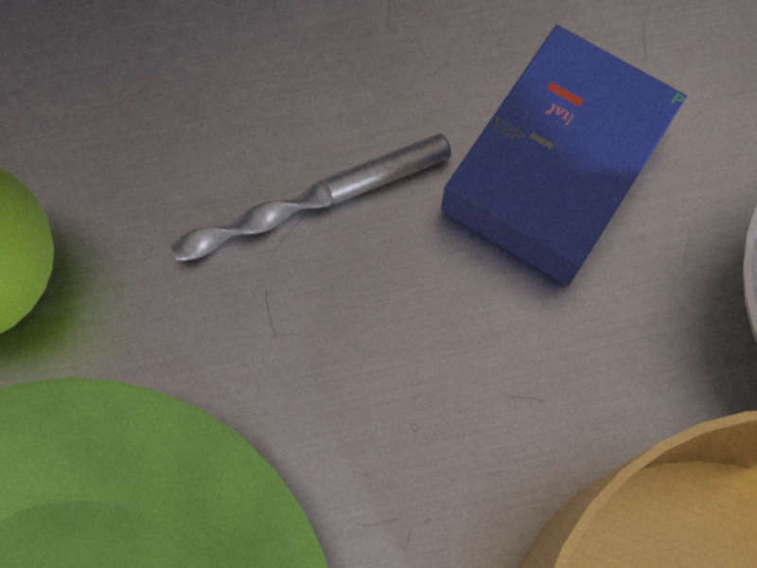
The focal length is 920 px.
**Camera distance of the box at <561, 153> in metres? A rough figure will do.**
0.39

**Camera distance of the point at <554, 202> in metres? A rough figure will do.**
0.38

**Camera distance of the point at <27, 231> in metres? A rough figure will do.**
0.35

